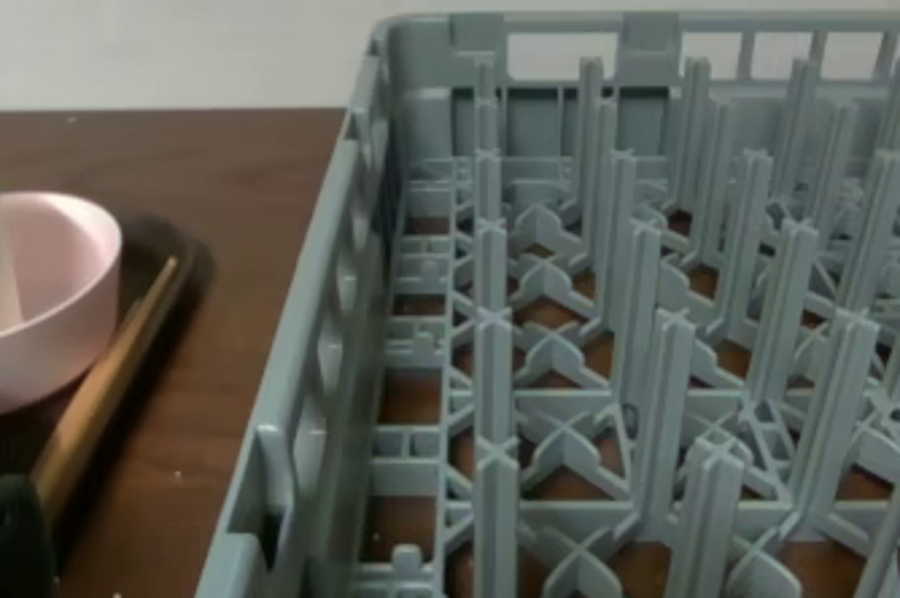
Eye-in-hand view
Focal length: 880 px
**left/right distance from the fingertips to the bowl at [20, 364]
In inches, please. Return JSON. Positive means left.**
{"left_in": 6.6}

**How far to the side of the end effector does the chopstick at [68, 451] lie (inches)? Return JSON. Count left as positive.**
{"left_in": 5.6}

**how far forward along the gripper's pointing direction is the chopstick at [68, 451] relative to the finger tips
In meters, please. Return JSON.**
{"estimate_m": 0.177}

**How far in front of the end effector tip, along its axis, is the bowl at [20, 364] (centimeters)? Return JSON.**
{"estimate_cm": 20.4}

